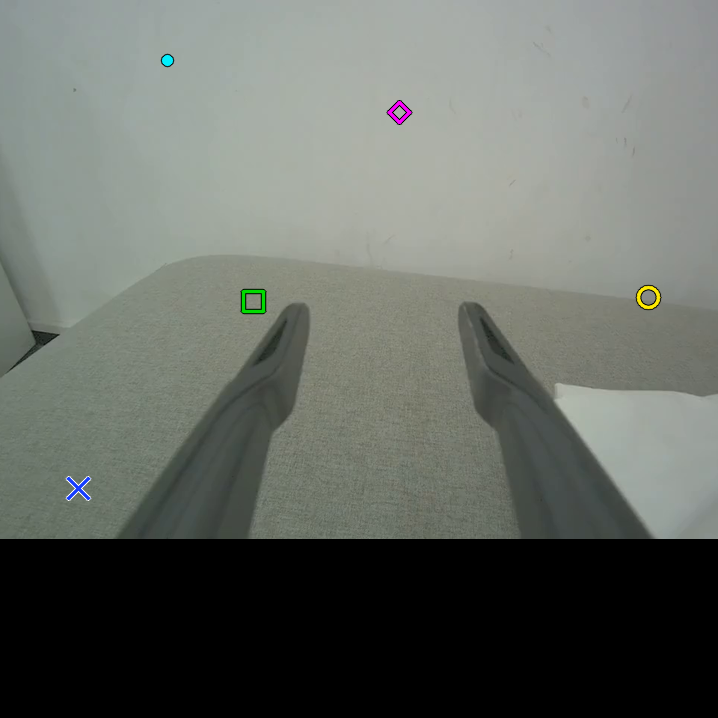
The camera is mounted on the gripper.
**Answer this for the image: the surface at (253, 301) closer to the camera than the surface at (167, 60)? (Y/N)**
Y

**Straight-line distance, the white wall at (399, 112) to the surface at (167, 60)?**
37.5 centimetres

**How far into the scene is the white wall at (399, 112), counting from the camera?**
57.0 centimetres

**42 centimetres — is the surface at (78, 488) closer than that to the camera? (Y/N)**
Y

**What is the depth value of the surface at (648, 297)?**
63.3 centimetres

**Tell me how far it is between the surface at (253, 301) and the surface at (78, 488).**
22.6 centimetres

